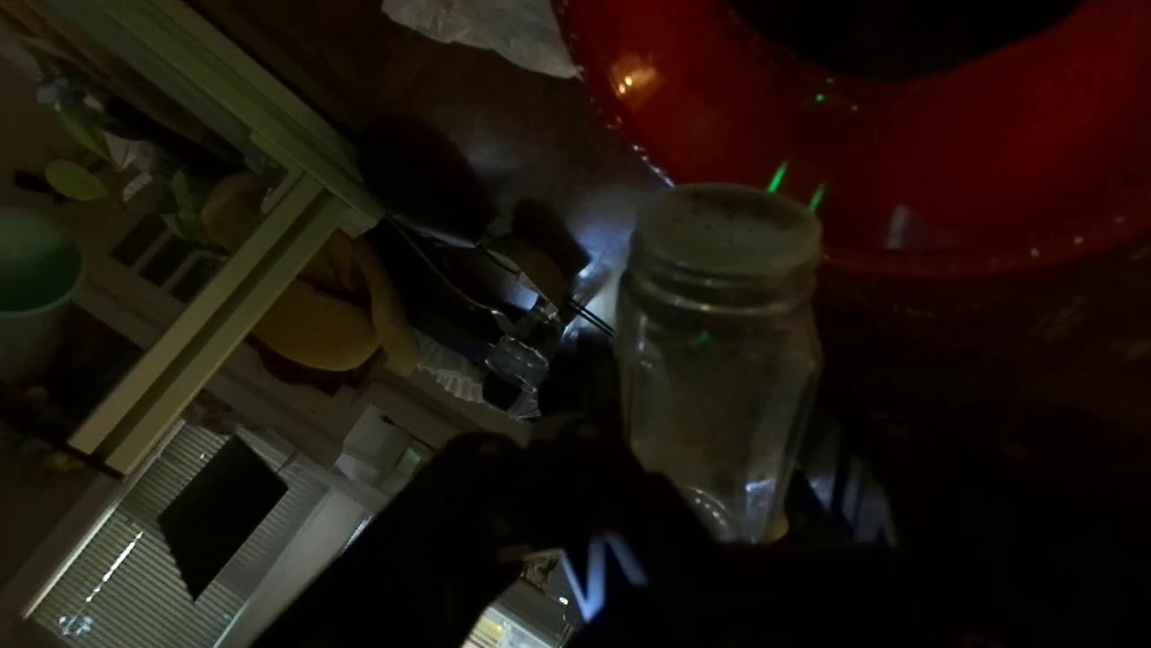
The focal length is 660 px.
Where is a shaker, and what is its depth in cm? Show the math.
Position in the image: (723, 332)
Edge pixels: (618, 363), (820, 363)
Span in pixels = 820 - 618 = 202 px
True span: about 4.4 cm
Depth = focal length * true span / span in pixels = 660 * 4.4 / 202 = 14.4 cm
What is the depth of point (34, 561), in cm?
227.2
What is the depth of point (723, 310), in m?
0.135
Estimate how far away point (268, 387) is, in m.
2.063
